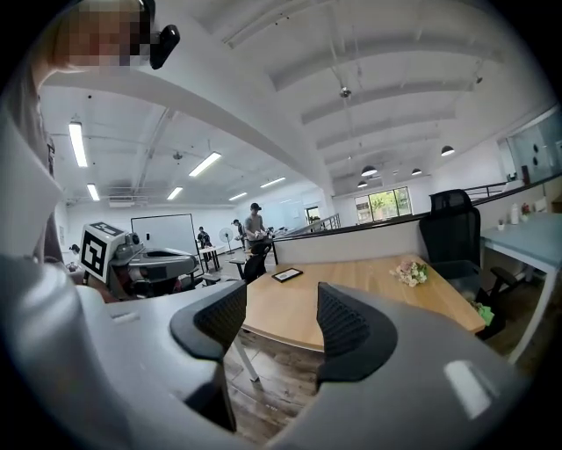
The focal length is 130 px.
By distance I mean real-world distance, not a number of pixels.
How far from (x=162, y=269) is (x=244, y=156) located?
4461 millimetres

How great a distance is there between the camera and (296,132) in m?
2.52

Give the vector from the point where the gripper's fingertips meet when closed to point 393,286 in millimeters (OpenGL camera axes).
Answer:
(571, -270, -390)

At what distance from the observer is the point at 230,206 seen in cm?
638.7

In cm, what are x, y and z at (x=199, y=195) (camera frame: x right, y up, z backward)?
(-367.7, 116.3, -546.5)

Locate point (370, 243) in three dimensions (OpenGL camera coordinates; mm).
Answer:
(700, -178, -906)

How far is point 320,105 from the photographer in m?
2.47

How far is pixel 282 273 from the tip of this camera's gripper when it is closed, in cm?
99.5

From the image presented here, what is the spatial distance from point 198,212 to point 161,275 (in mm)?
6356

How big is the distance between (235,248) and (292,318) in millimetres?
5875

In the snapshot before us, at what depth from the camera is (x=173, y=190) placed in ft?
12.04

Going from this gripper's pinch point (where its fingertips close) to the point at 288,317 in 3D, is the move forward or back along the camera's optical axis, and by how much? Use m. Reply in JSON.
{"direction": "forward", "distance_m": 0.401}

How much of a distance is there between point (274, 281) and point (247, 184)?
564.7 centimetres

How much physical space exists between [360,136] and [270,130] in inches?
145.59

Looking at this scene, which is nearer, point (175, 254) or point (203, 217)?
point (175, 254)

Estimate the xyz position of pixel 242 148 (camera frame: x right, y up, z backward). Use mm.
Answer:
(-1085, 2120, -3493)

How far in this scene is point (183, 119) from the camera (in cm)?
190.4

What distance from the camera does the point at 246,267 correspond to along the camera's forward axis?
118.7 centimetres

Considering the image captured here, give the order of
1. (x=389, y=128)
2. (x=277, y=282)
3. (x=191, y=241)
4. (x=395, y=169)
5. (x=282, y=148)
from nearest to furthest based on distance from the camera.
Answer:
(x=277, y=282) → (x=282, y=148) → (x=191, y=241) → (x=389, y=128) → (x=395, y=169)

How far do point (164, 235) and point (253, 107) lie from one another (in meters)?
2.58

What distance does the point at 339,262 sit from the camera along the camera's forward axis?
1011mm

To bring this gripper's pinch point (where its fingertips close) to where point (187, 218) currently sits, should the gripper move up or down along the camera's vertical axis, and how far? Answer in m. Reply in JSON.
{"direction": "up", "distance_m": 0.107}

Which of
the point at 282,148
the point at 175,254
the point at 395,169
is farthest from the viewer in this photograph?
the point at 395,169

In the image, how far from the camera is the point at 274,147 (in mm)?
1651

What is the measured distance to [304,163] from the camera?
8.278ft

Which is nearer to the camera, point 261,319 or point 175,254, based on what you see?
point 175,254

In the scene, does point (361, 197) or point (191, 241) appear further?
point (361, 197)
